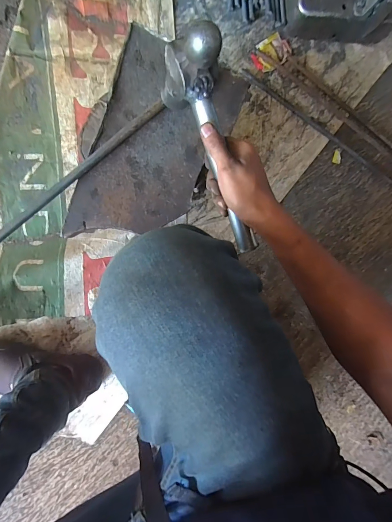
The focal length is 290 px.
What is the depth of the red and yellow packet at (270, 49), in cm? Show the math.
Edge pixels: (253, 64), (287, 41)
Actual span ≈ 9.4 cm
Span in pixels = √((287 − 253)² + (64 − 41)²) = 41 px
Depth = focal length × actual span ÷ span in pixels = 290 × 9.4 ÷ 41 = 66.5 cm
